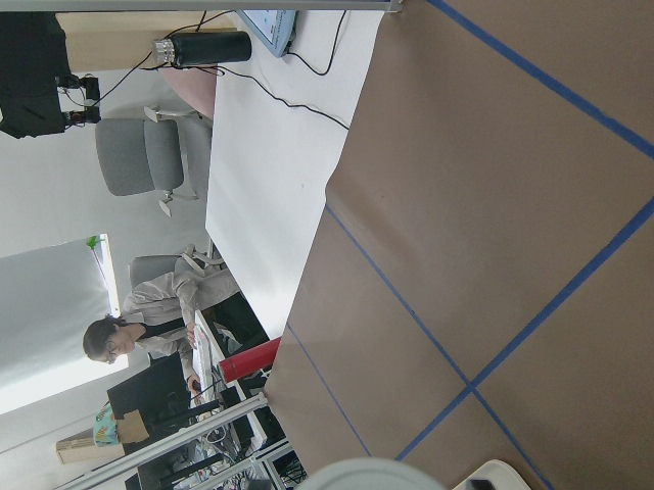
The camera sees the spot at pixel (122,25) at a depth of 106.3 centimeters.
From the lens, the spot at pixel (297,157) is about 111.7 centimeters away.
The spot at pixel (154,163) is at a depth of 270.4 centimeters.
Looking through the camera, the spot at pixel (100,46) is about 105.3 centimeters away.
